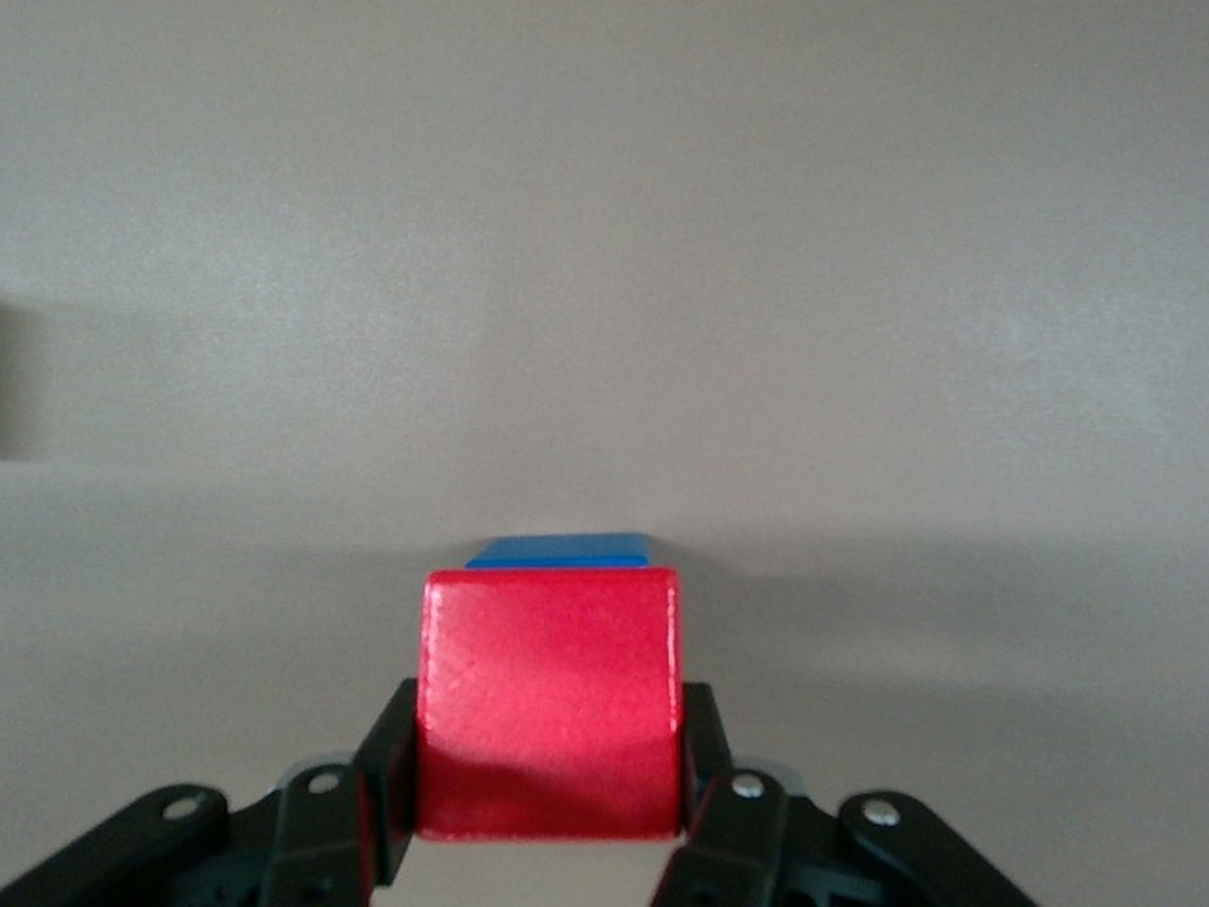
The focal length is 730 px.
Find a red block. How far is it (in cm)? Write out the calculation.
Pixel: (548, 703)
Edge pixels: (547, 570), (550, 837)
Apparent span = sqrt((550 - 547)^2 + (837 - 570)^2) = 267 px
True span: about 4.7 cm
Distance from the camera = focal length * true span / apparent span = 730 * 4.7 / 267 = 12.9 cm
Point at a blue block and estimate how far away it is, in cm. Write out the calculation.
Pixel: (601, 548)
Edge pixels: (478, 553), (646, 549)
Apparent span = sqrt((646 - 478)^2 + (553 - 549)^2) = 168 px
True span: about 5.0 cm
Distance from the camera = focal length * true span / apparent span = 730 * 5.0 / 168 = 21.7 cm
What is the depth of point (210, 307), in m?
0.24
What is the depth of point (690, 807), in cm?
12.5
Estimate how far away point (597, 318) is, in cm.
23.7
